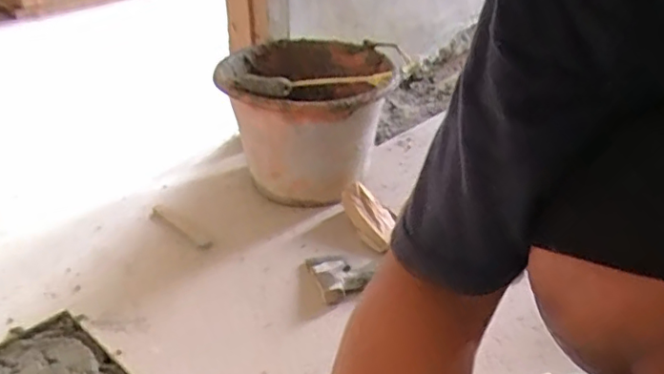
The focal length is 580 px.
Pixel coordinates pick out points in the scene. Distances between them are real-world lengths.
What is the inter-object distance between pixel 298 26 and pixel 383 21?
259mm

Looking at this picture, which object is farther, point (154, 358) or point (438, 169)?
point (154, 358)

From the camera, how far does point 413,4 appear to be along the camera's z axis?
1246 mm

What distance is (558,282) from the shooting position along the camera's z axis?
262 millimetres

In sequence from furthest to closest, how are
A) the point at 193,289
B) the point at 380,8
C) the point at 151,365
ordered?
the point at 380,8 > the point at 193,289 > the point at 151,365

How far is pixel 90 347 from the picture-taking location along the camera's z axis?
2.137ft

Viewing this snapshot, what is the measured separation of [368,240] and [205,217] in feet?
0.838

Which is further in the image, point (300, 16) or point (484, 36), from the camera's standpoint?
point (300, 16)

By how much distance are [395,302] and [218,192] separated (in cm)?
64.4

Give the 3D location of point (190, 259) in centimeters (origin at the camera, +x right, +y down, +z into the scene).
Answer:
(-18.8, 9.7, 77.2)

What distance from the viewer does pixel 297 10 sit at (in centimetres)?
98.0

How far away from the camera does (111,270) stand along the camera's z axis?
0.754 metres

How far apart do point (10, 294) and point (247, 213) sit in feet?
1.071

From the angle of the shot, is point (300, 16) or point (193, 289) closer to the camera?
point (193, 289)

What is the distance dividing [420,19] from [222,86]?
25.07 inches

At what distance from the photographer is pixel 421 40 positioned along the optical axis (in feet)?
4.294

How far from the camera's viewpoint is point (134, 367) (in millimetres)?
627

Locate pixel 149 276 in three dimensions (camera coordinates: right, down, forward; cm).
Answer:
(-23.2, 11.3, 73.8)

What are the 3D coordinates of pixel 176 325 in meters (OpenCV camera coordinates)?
(-0.178, 0.158, 0.662)

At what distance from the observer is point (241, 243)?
2.652ft

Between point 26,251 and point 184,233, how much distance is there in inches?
8.10

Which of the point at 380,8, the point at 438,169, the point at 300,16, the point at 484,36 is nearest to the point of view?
the point at 484,36

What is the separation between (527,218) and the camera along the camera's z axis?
0.879 ft
